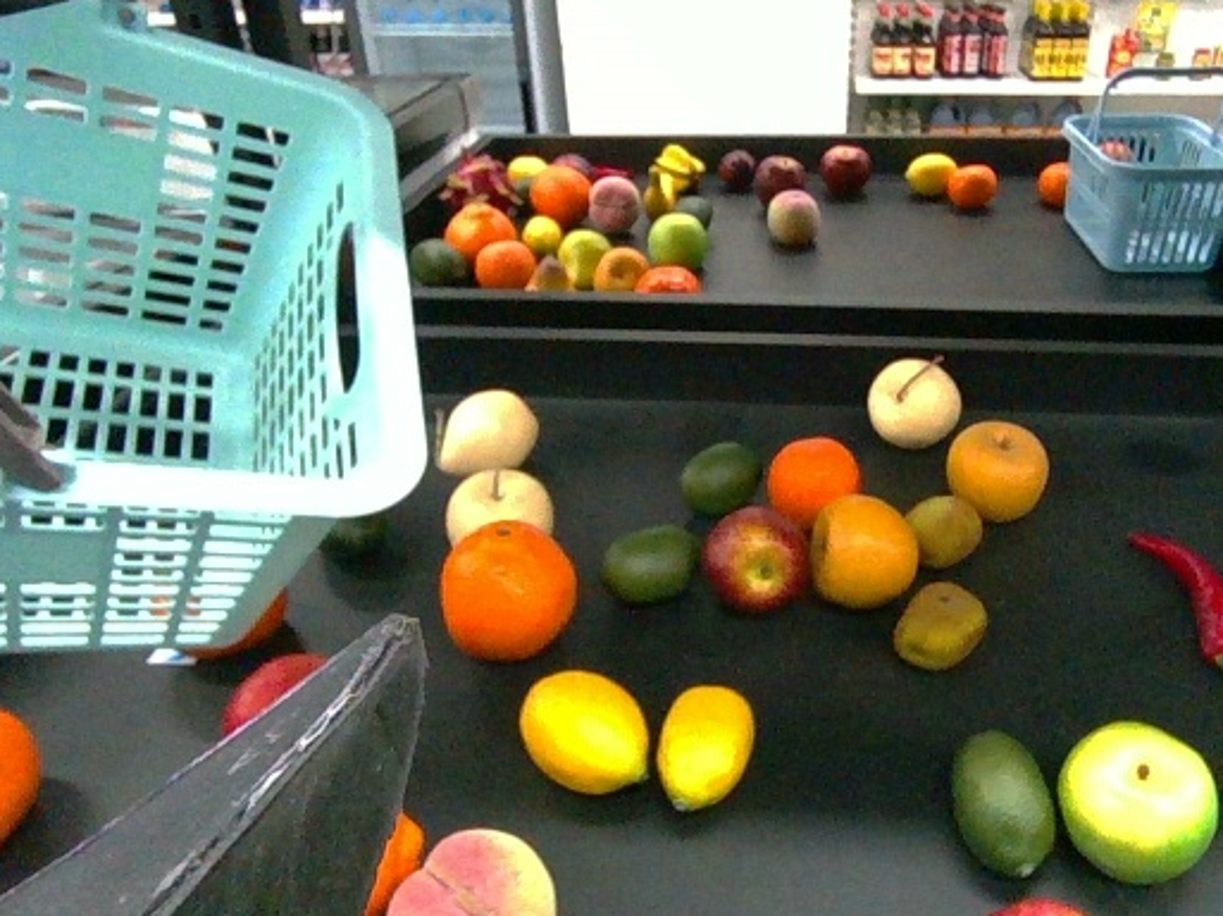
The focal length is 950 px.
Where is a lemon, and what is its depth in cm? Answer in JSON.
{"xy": [704, 747], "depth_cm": 57.7}
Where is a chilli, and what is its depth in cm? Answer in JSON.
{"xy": [1214, 604], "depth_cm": 71.9}
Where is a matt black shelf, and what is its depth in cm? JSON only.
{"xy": [818, 886], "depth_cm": 54.4}
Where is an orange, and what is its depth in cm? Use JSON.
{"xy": [511, 590], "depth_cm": 65.9}
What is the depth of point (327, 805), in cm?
8.1
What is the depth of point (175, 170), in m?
0.546
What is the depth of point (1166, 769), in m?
0.540
